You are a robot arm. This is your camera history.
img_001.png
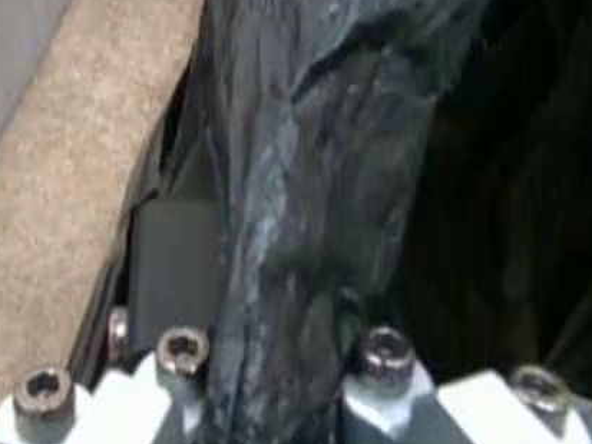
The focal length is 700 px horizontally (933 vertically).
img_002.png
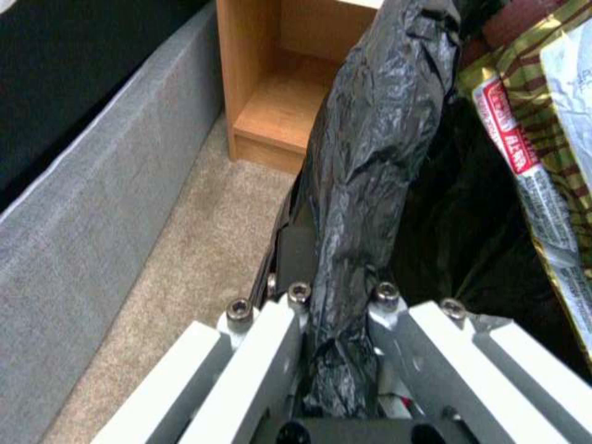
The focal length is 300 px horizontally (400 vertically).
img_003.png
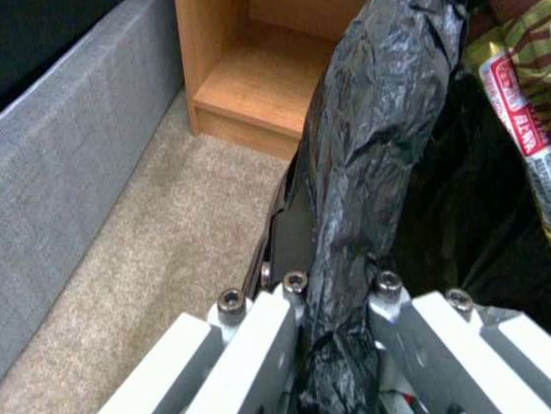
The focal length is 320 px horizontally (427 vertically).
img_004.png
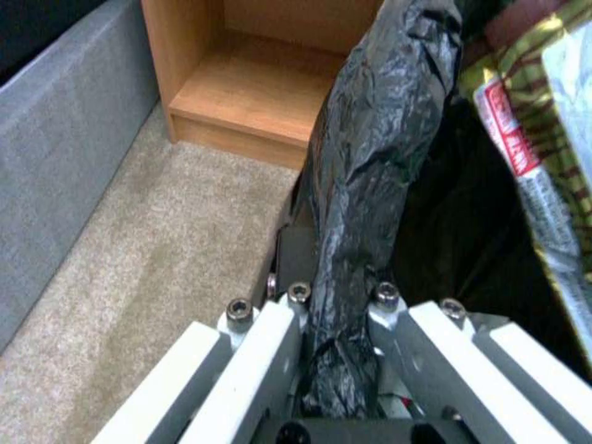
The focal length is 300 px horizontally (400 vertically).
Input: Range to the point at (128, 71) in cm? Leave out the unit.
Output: 58.4
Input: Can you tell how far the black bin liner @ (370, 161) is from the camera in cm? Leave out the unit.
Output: 9.4
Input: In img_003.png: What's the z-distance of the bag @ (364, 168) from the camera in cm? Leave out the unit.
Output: 9.4
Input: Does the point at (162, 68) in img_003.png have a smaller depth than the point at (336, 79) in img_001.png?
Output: No.
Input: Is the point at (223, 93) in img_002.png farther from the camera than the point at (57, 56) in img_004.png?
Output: Yes.
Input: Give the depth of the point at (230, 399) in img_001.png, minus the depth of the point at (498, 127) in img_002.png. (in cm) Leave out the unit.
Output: -3.0
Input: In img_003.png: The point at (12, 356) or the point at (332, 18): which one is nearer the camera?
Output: point at (12, 356)
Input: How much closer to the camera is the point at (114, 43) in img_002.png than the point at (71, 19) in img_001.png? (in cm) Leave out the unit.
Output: 27.0
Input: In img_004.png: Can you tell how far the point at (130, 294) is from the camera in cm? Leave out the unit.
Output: 45.6
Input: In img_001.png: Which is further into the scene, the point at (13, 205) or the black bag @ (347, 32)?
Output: point at (13, 205)
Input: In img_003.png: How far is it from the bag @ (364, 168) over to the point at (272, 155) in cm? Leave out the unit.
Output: 56.8
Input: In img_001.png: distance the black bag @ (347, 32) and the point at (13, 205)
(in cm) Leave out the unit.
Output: 52.3
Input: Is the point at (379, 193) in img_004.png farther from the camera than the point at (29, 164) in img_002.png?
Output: No.
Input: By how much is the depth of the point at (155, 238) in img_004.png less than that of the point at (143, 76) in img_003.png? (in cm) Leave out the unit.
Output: 7.9
